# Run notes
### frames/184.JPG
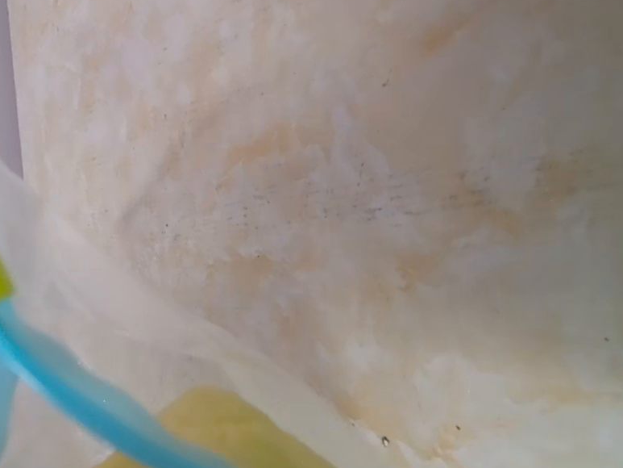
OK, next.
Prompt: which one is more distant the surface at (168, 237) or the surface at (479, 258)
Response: surface at (168, 237)

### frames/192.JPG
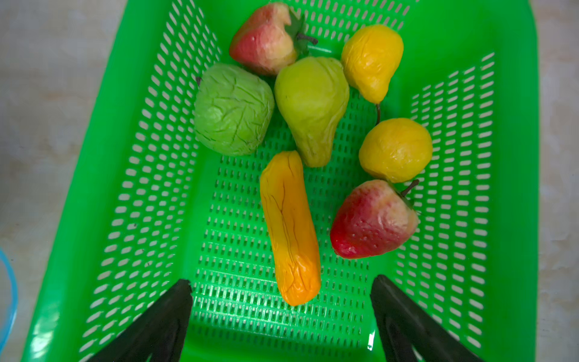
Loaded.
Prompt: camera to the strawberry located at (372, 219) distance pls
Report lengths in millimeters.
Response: 163

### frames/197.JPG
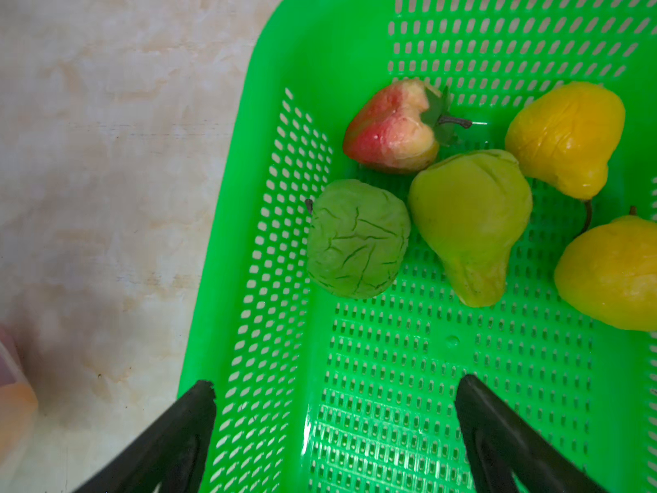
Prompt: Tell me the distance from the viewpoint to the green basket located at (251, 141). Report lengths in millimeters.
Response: 138

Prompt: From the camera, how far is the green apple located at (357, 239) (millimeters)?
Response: 144

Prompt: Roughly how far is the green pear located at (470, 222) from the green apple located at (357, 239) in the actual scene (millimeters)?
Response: 58

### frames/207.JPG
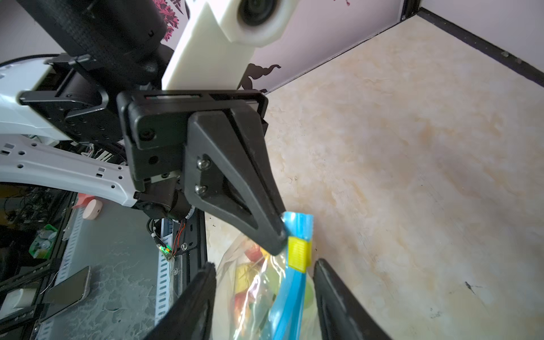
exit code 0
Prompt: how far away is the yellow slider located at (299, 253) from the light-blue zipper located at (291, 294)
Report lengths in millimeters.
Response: 17

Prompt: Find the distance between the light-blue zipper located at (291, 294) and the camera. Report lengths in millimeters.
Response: 87

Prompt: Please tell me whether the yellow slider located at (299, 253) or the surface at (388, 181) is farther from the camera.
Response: surface at (388, 181)

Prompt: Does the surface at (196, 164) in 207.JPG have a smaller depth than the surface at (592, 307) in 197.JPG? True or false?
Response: true

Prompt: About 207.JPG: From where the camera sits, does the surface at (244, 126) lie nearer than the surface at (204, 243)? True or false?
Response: true

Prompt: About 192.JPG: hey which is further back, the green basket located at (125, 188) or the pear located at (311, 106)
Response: pear

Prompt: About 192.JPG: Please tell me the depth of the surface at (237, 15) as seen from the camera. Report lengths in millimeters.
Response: 193

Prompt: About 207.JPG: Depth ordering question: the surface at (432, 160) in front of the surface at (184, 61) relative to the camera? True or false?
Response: false

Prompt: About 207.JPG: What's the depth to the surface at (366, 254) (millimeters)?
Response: 320

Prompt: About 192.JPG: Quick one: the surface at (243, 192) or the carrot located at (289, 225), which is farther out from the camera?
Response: surface at (243, 192)

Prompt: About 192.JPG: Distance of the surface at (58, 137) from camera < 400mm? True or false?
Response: true

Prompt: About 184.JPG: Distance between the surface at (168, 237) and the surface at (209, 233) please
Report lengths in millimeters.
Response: 45

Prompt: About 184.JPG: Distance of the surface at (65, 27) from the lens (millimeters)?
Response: 406

